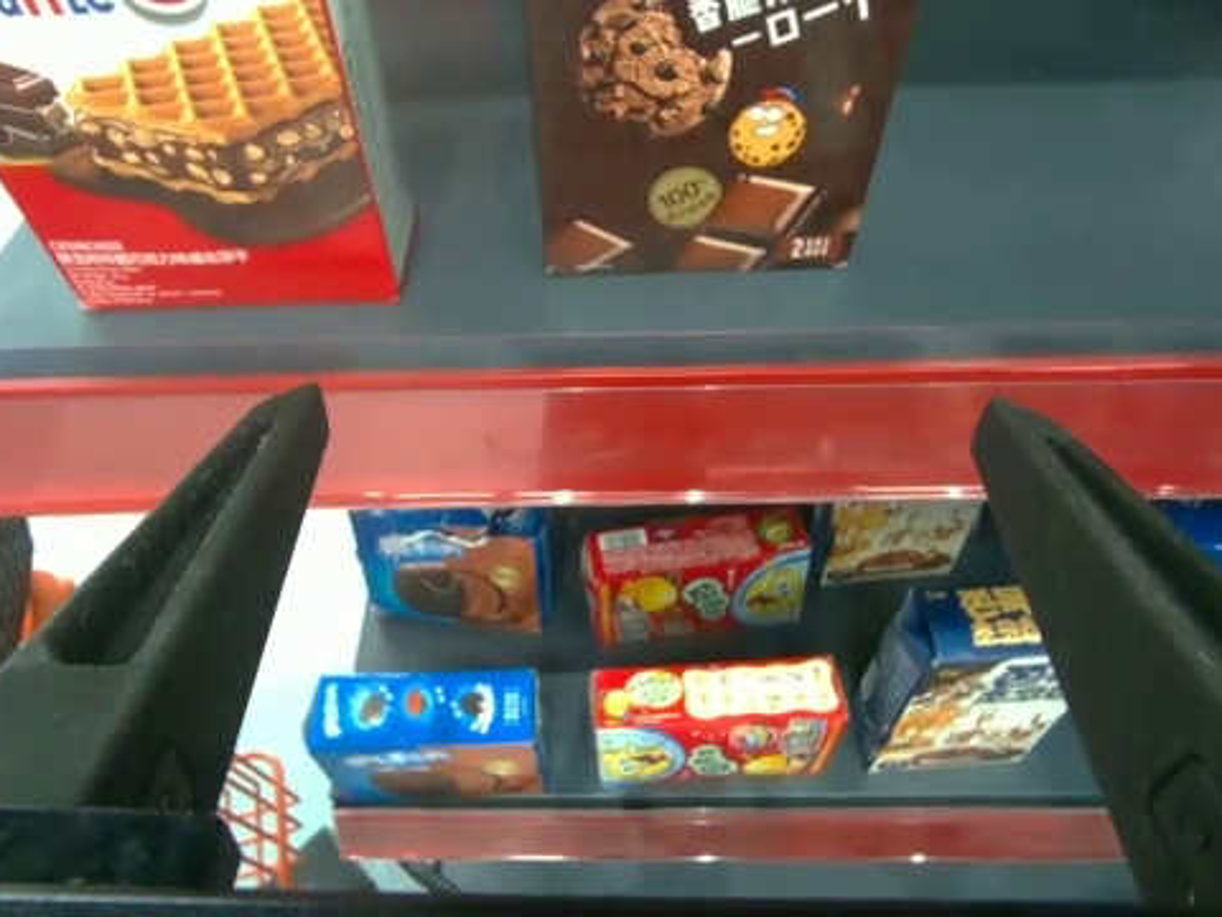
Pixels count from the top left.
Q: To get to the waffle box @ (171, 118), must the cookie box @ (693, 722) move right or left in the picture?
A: left
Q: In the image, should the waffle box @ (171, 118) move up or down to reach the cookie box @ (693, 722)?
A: down
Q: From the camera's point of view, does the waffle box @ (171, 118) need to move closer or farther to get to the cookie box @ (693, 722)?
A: farther
